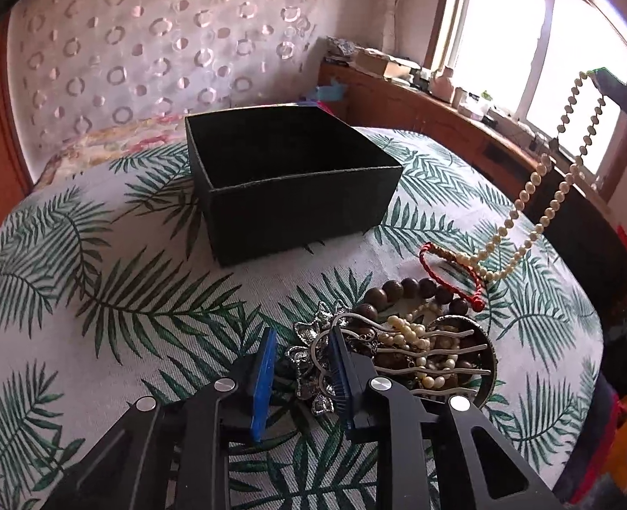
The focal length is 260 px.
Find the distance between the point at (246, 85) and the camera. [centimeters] I'd estimate 165.4 centimeters.
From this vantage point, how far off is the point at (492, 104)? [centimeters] I'd estimate 115.6 centimeters.
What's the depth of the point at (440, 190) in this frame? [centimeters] Depth: 27.8 centimeters.
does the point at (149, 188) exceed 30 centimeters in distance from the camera no
